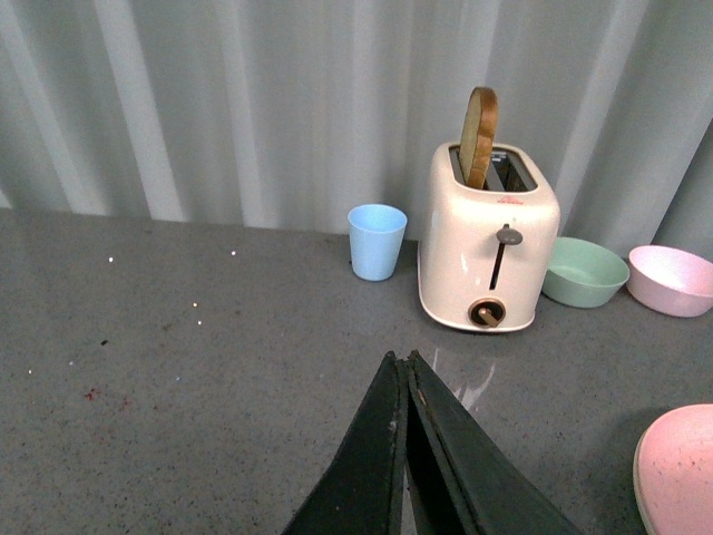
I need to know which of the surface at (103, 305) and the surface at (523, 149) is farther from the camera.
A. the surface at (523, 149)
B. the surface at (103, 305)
A
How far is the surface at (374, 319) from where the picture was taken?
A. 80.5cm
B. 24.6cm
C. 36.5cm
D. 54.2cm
D
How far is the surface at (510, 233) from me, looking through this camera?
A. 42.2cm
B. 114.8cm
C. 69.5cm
A
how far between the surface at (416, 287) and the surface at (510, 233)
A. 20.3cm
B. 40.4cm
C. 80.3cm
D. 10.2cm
A
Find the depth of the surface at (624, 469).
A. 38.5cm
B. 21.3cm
A
